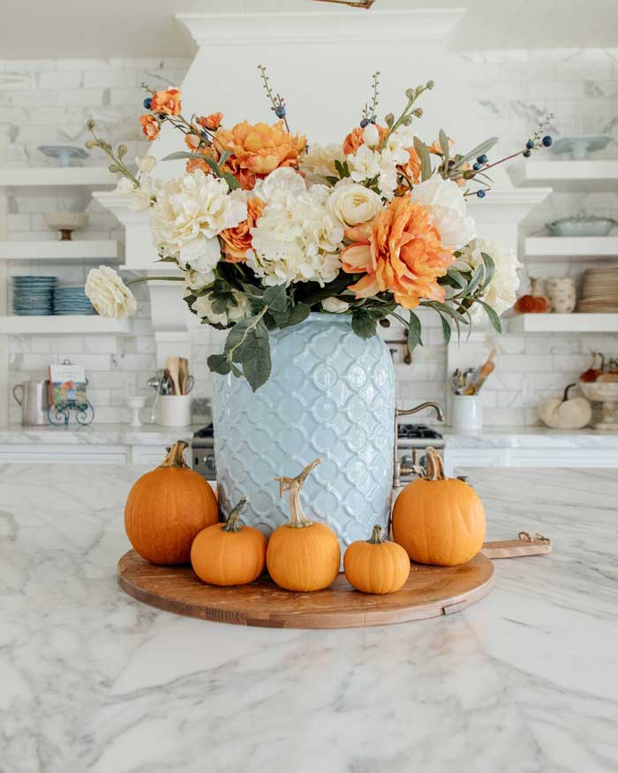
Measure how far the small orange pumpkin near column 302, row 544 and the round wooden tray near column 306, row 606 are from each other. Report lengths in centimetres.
6.4cm
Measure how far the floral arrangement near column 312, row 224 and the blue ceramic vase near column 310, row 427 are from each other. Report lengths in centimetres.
24.1cm
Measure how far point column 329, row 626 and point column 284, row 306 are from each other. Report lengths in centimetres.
33.0cm
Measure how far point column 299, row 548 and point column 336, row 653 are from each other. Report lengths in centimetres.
13.3cm
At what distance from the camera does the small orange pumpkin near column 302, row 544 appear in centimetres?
118.7cm
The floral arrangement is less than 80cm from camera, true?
no
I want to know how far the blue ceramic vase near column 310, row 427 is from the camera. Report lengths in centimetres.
126.4cm
